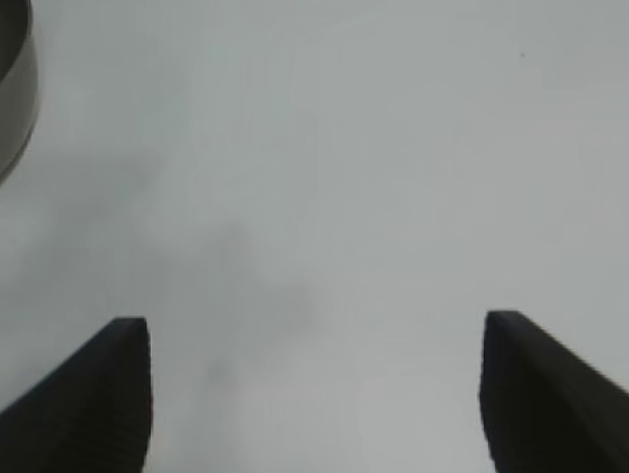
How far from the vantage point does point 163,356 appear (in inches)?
14.32

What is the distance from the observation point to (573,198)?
16.87 inches

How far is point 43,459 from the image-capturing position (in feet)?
0.259

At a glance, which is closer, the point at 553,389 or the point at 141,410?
the point at 553,389

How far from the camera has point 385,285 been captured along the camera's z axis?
391mm

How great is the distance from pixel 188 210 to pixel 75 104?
0.127 metres

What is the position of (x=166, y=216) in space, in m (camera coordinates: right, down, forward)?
(-0.088, -0.012, 0.418)

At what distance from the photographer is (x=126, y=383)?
10.8 cm

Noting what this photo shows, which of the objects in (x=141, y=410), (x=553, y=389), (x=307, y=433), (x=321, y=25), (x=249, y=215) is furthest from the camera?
(x=321, y=25)

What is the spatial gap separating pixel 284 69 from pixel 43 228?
0.198 m

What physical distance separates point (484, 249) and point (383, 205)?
0.209 ft

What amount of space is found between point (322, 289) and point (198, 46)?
230mm

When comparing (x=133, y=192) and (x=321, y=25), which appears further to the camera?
(x=321, y=25)

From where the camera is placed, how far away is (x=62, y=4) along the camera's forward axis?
1.781 ft

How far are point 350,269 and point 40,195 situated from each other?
0.192 meters

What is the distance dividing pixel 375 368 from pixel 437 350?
34 mm

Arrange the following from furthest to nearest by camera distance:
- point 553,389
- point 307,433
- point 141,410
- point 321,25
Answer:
point 321,25, point 307,433, point 141,410, point 553,389

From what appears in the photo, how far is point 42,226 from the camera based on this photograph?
413 millimetres

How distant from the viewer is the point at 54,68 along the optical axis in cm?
49.7

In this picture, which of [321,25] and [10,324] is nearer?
[10,324]

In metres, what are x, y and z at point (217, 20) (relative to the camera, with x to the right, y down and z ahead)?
(-0.074, -0.166, 0.534)

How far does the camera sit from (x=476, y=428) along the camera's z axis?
1.129 feet

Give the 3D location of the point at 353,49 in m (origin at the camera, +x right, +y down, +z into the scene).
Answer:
(0.029, -0.138, 0.514)
